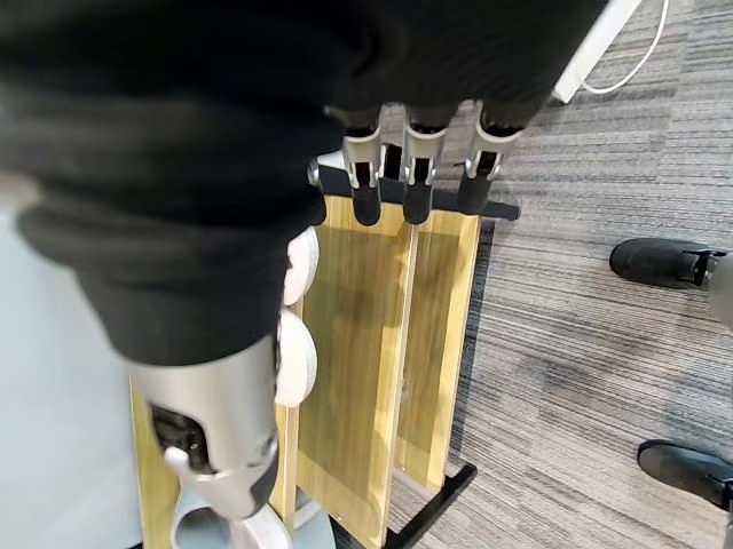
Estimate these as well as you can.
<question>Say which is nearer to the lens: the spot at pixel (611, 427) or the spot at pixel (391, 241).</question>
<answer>spot at pixel (391, 241)</answer>
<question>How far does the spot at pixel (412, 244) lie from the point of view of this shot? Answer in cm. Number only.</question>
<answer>42.8</answer>
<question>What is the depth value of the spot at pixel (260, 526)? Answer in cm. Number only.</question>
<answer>35.4</answer>
